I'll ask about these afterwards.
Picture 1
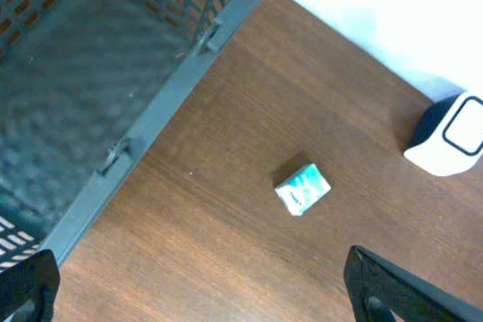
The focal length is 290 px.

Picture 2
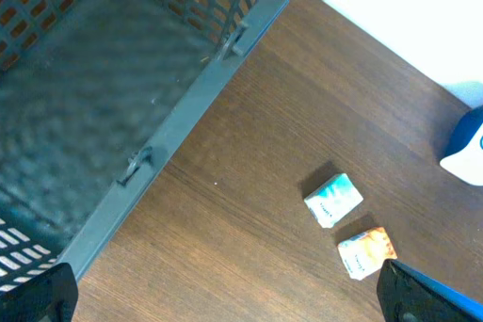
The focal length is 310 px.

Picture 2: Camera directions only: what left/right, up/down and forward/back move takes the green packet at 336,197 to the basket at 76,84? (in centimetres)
left 37.5 cm, up 16.1 cm, back 3.7 cm
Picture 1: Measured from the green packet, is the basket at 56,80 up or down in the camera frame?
up
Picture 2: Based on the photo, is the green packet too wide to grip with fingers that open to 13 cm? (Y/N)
N
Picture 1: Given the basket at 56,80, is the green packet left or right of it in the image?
right
